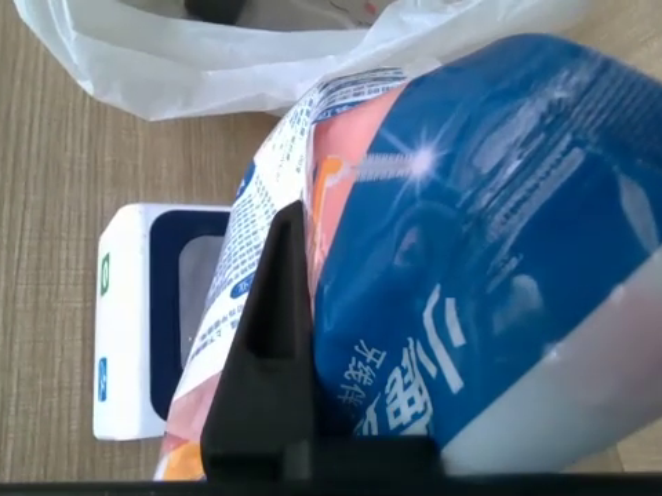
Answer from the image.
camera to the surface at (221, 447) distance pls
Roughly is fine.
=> 0.06 meters
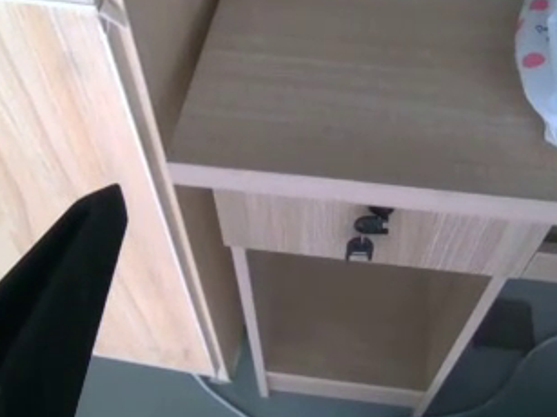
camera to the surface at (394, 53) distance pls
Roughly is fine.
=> 0.55 meters
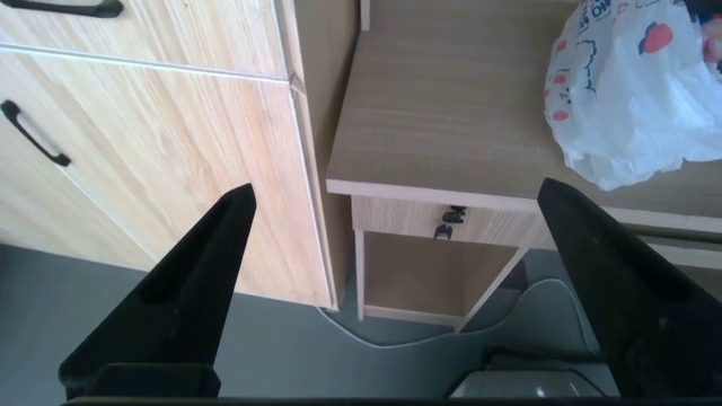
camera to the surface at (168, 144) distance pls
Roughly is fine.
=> 0.53 meters
